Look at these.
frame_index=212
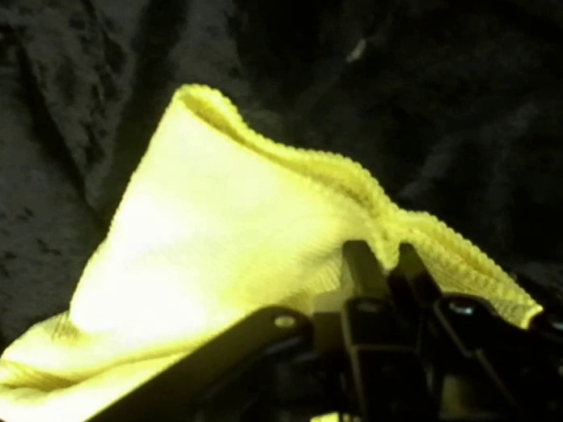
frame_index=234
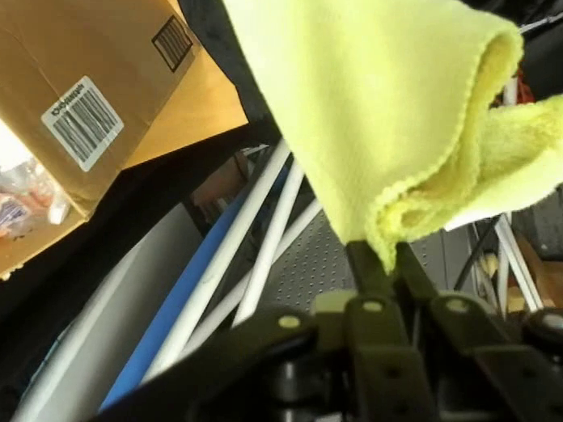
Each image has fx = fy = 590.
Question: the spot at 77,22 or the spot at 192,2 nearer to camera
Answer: spot at 77,22

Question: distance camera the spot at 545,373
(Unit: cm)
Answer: 9.8

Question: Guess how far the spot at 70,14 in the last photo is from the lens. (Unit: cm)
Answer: 48.5

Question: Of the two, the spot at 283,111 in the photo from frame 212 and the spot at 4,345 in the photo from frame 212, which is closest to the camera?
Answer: spot at 283,111 in the photo from frame 212

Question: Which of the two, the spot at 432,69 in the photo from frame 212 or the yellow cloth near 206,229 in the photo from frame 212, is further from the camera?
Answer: yellow cloth near 206,229 in the photo from frame 212

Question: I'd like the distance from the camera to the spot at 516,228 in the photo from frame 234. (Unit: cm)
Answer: 178.2

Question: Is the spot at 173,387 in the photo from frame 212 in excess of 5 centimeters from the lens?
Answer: Yep.

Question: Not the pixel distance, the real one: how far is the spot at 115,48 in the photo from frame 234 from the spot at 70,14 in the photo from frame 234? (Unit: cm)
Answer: 5.1

